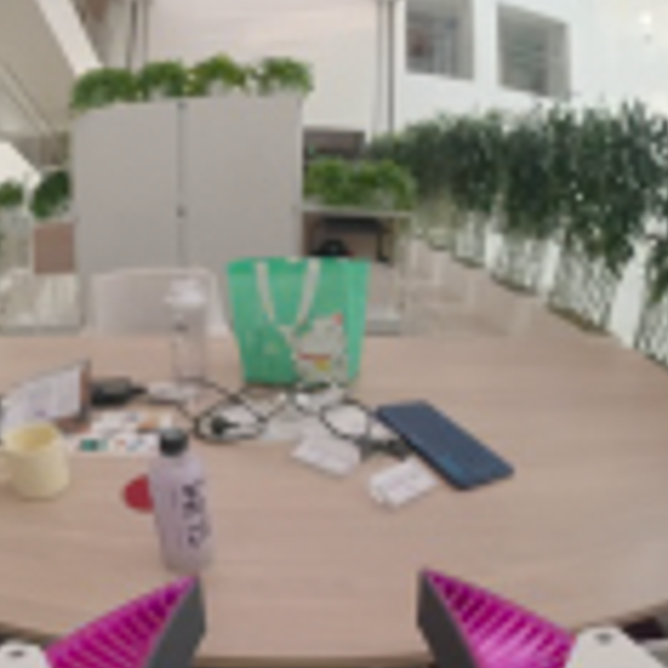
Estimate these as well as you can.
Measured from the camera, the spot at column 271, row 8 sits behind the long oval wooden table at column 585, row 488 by 5.8 metres.
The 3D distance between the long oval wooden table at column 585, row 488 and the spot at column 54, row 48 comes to 6.5 metres.
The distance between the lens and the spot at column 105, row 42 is 6.0 metres.
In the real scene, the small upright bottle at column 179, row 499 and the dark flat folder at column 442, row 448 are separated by 0.5 metres, point to point.
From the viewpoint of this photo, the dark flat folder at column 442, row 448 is 0.8 metres away.
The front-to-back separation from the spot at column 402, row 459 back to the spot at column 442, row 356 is 0.5 metres.
